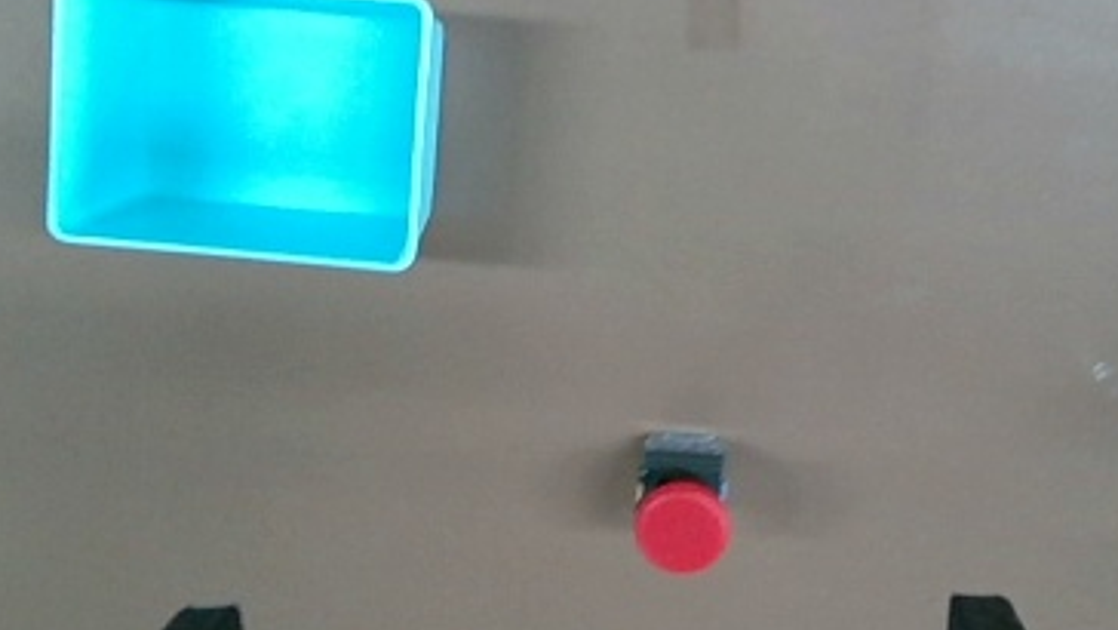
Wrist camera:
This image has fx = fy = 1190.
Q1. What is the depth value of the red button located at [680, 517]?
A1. roughly 49.1 centimeters

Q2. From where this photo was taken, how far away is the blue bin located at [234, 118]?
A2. roughly 53.5 centimeters

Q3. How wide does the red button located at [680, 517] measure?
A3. roughly 3.9 centimeters

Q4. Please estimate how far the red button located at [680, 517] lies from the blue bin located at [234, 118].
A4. roughly 26.4 centimeters

